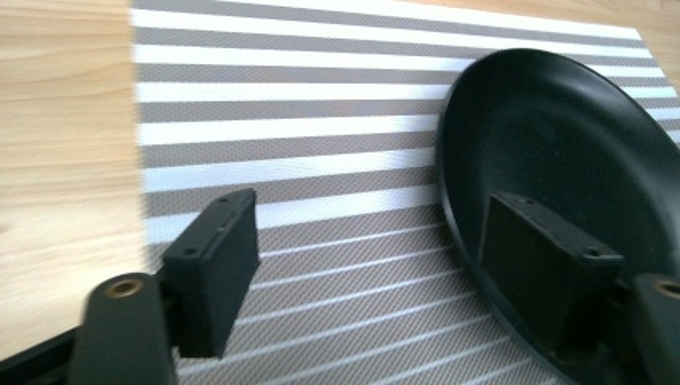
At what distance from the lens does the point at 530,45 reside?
0.280 metres

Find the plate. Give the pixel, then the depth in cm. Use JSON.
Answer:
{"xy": [562, 153], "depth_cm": 23.1}

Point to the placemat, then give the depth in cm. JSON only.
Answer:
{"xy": [305, 161], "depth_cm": 17.8}

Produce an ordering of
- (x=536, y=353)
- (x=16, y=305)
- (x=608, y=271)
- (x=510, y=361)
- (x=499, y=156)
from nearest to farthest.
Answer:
(x=608, y=271), (x=16, y=305), (x=536, y=353), (x=510, y=361), (x=499, y=156)

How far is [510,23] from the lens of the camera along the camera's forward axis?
28.3cm

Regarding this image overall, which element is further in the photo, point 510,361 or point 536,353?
point 510,361

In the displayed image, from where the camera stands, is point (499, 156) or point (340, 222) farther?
point (499, 156)

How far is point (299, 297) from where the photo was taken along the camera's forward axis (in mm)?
154

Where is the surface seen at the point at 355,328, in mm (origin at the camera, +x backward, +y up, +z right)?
(-156, -61, 7)

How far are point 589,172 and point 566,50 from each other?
0.127 metres

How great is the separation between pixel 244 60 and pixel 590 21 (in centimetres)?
33.3

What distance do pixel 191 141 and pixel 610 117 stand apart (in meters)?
0.277

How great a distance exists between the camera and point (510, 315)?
6.08 inches

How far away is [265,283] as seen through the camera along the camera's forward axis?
5.95 inches

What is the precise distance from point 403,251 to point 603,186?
0.159m

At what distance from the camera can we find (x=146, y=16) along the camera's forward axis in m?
0.179

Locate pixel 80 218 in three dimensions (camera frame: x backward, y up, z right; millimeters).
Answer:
(-138, -10, -103)

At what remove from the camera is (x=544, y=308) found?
0.251ft

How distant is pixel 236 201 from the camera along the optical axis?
9.4cm
